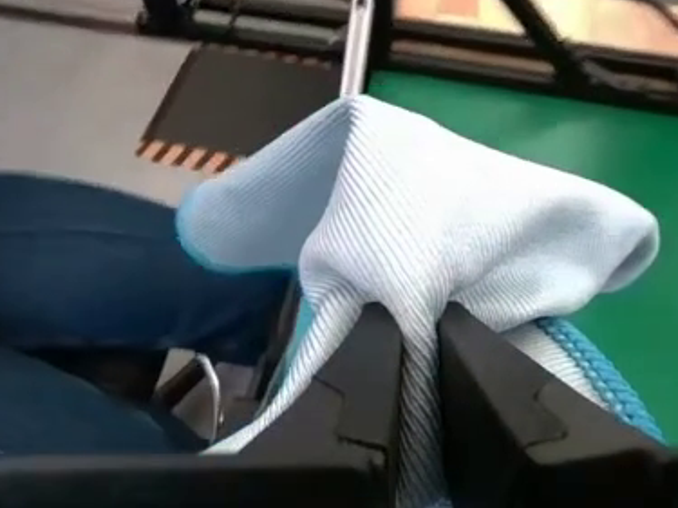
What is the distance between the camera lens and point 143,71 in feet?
5.98

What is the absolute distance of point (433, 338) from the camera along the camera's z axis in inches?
3.86

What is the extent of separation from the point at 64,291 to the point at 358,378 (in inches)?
24.13

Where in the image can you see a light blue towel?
(409, 226)

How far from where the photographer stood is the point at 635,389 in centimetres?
47.0

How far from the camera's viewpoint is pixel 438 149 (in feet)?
0.39

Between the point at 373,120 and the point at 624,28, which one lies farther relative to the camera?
the point at 624,28

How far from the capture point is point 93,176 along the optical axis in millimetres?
1612

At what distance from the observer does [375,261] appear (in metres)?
0.10

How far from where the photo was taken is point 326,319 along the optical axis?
4.34 inches

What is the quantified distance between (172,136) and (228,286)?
1146mm

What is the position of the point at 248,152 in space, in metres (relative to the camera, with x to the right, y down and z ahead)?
(-0.252, -0.284, 1.646)

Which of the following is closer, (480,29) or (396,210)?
(396,210)

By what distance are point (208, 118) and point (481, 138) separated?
4.109ft

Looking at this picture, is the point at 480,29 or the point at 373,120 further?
the point at 480,29

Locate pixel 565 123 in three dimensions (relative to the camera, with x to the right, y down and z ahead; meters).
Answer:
(0.242, -0.140, 0.620)

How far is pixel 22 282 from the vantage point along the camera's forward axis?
0.61 meters

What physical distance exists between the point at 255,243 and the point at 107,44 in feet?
6.58
